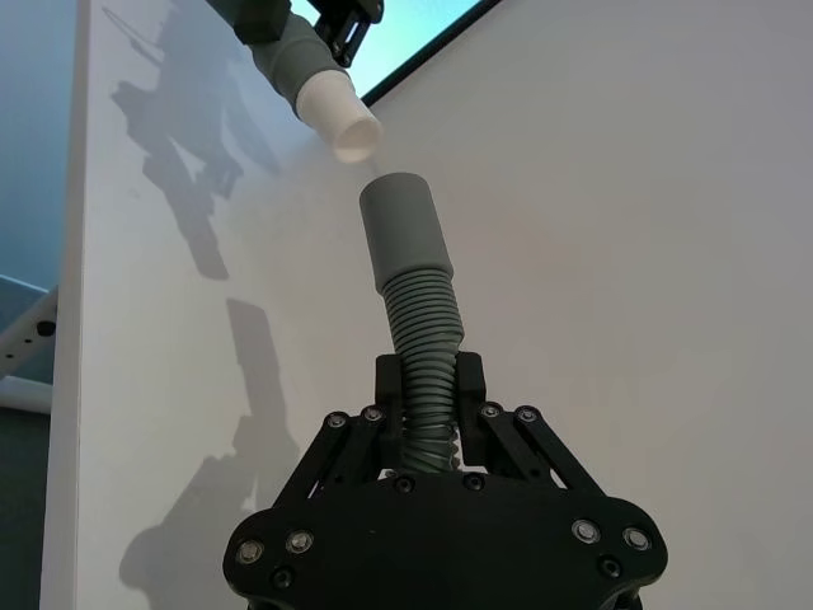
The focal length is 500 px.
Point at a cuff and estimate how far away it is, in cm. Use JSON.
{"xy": [403, 229], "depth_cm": 18.4}
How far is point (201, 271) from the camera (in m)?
0.320
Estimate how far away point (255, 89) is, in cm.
66.5
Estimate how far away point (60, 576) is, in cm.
15.9
